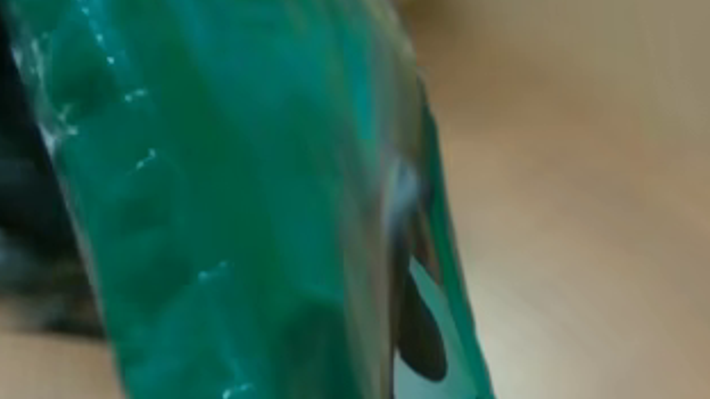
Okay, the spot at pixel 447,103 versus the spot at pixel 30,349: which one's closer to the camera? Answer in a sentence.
The nearer one is the spot at pixel 30,349.
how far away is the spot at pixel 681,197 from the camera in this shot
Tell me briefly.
25.5 inches or so.
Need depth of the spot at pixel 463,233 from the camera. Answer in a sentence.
I'd estimate 24.3 inches.
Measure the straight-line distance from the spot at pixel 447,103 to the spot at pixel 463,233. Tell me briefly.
Straight line: 8.8 inches.
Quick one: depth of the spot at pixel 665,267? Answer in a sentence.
It's 22.7 inches away.
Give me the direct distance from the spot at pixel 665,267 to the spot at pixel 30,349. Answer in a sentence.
That's roughly 18.9 inches.
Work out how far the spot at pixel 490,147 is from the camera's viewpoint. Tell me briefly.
28.5 inches.
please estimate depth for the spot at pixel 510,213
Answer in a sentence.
The camera is 25.2 inches from the spot at pixel 510,213.
